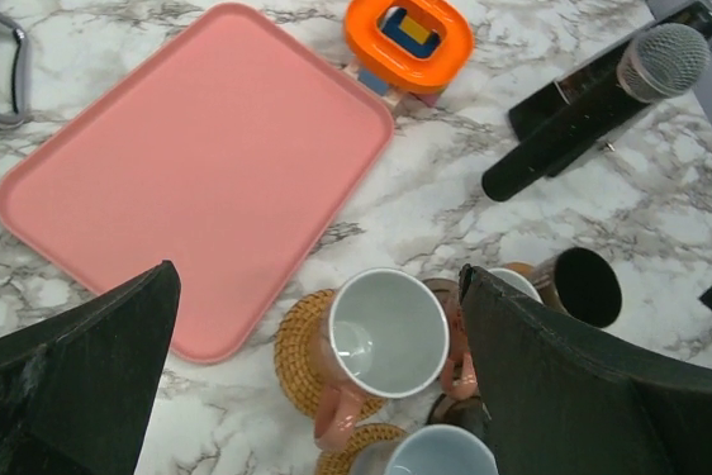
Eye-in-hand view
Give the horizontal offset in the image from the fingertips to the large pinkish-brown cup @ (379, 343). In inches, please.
right by 1.5
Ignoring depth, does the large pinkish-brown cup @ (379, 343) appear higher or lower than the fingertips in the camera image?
Lower.
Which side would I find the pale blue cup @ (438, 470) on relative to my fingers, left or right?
right
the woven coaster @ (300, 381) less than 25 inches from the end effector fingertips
Yep.
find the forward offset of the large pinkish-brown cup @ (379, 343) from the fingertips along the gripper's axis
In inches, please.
3.7
